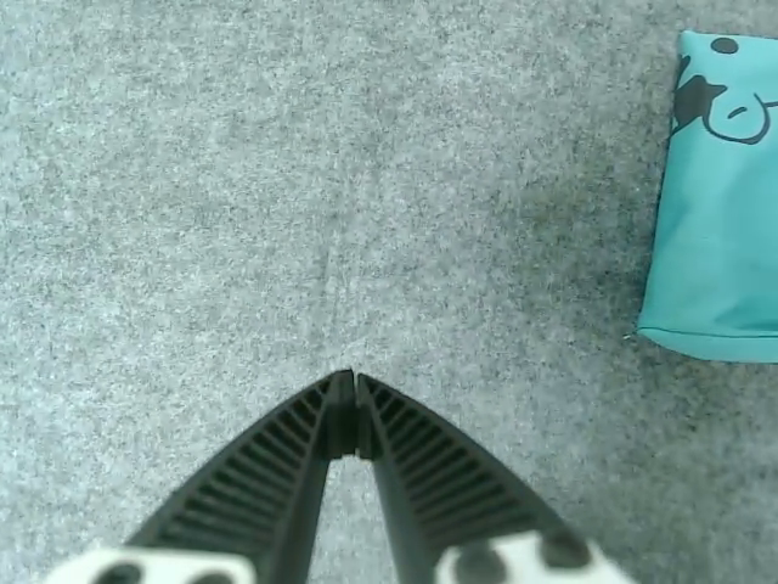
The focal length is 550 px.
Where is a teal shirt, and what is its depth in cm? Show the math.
Location: (719, 207)
Edge pixels: (707, 34), (707, 359)
Span in the image = 359 - 34 = 325 px
Real span ≈ 14.2 cm
Distance from the camera = focal length · real span / span in the image = 550 · 14.2 / 325 = 24.0 cm
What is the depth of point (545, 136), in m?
0.27
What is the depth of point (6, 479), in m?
0.28
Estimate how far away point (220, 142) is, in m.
0.28
